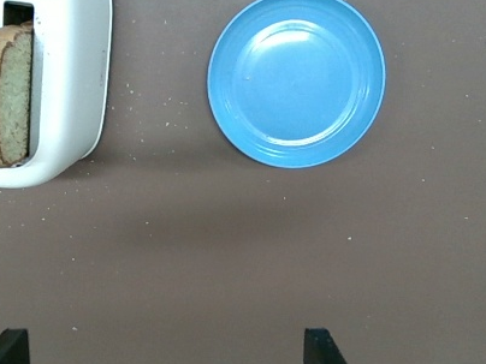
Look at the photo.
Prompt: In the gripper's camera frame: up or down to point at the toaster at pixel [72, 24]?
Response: up

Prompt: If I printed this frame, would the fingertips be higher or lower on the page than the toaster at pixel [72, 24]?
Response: lower

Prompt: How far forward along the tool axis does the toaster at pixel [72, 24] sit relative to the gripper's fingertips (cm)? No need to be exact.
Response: 24

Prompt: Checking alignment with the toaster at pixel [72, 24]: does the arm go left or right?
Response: left

